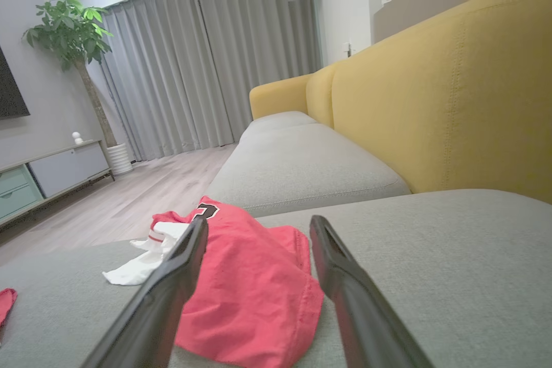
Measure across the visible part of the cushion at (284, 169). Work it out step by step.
True size ~ 49.3 cm
Opposite edges: (213, 180), (373, 156)
Size in pixels = sqrt((373 - 213)**2 + (180 - 156)**2) = 162 px
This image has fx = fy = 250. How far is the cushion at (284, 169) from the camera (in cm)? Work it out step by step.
Depth = focal length * true size / size in pixels = 250 * 49.3 / 162 = 76.1 cm
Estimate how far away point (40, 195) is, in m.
2.004
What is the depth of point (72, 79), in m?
2.911
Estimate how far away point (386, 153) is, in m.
0.731
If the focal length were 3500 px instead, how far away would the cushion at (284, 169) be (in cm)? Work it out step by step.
Depth = focal length * true size / size in pixels = 3500 * 49.3 / 162 = 1065.1 cm
